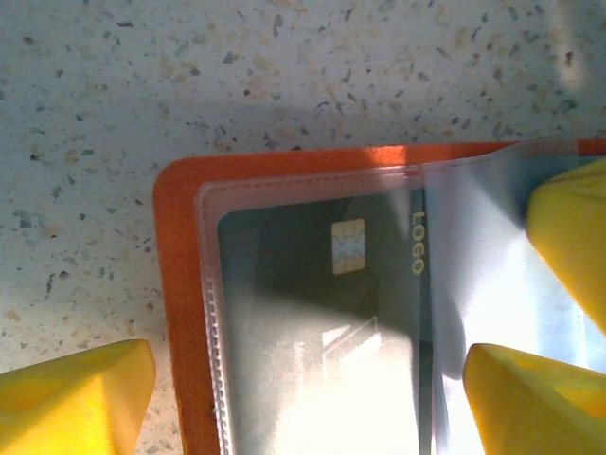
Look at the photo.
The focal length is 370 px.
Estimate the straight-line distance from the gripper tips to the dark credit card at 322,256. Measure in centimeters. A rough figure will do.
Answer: The gap is 3 cm.
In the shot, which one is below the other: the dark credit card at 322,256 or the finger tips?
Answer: In the shot, the finger tips are below the dark credit card at 322,256.
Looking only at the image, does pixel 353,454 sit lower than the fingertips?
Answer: Yes.
